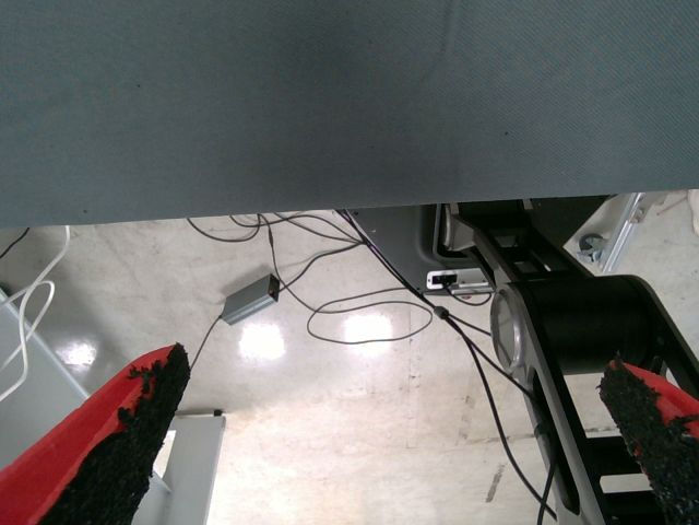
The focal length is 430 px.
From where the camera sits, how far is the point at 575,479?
0.382 m

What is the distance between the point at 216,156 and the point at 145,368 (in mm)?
123

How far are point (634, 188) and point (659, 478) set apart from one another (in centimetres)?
16.3

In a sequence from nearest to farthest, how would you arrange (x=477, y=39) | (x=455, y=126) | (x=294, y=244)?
(x=477, y=39) → (x=455, y=126) → (x=294, y=244)

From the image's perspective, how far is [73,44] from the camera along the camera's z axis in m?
0.153

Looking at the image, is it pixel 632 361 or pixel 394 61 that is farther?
pixel 632 361

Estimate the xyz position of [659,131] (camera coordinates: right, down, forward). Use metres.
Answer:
(0.132, -0.060, 0.184)

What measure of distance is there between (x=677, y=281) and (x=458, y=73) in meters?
1.365

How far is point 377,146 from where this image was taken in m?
0.182

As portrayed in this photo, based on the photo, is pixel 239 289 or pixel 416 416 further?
pixel 416 416

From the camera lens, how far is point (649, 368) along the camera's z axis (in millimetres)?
467

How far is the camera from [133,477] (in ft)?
0.241

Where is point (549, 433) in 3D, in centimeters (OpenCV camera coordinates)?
(19.8, 16.9, 43.4)

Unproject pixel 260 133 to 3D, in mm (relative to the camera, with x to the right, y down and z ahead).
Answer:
(-40, -56, 177)

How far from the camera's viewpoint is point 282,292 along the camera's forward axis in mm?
1200

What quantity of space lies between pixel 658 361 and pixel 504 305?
6.79 inches

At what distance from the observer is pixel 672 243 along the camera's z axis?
3.686 ft

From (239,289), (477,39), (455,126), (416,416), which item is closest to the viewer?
(477,39)

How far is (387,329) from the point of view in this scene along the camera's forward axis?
130.2cm

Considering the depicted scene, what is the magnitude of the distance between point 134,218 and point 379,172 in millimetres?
117

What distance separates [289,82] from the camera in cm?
16.4

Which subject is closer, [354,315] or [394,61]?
[394,61]

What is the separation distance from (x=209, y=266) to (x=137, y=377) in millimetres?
1152
